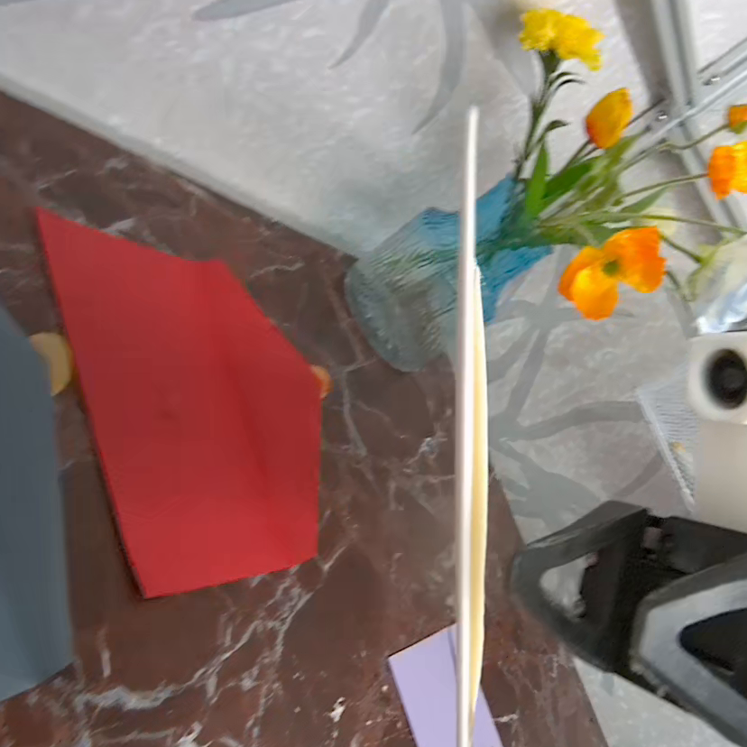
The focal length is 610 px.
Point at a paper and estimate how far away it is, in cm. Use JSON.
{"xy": [201, 389], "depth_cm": 40.0}
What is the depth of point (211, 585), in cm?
34.3
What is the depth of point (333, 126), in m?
0.56
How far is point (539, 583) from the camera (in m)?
0.22
